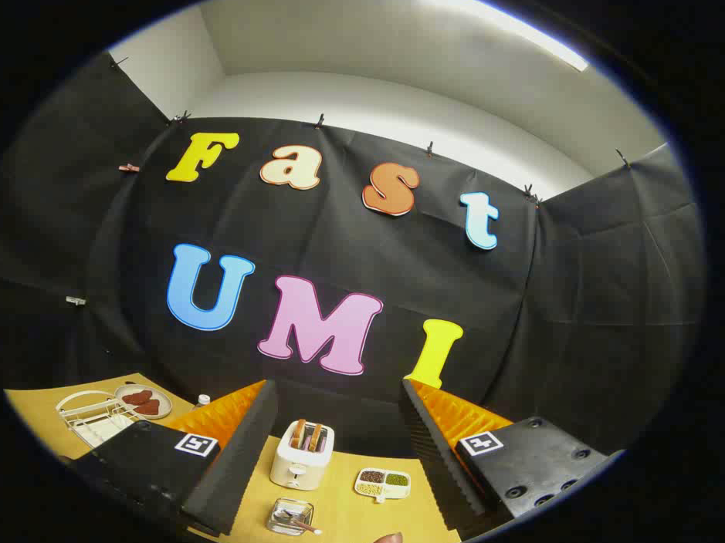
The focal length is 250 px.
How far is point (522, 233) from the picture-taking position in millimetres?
932

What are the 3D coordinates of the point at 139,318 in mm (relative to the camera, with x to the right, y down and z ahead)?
(-818, 190, 646)

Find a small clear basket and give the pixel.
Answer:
(289, 516)

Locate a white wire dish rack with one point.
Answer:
(87, 413)

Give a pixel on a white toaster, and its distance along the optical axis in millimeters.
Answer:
(303, 455), 376 millimeters

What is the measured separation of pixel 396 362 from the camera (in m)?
0.769

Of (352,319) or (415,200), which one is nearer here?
(352,319)

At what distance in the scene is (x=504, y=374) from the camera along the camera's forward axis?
0.823 m

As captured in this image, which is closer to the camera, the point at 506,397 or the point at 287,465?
the point at 287,465

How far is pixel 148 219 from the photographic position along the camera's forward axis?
70.4 centimetres

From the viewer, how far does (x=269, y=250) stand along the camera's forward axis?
76.4 centimetres

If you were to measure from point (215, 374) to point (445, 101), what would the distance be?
6.272 ft

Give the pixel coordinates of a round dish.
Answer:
(143, 400)

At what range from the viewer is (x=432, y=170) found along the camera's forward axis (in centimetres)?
91.3

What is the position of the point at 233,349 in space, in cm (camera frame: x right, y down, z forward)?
(-40.7, 28.5, 69.4)

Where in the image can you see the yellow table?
(343, 509)

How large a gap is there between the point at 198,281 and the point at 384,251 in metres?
0.629

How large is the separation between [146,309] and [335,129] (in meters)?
1.094

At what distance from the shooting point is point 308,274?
77.1 centimetres

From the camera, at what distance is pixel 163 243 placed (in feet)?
2.314

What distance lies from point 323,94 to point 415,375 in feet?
5.129

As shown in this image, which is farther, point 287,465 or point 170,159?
point 170,159
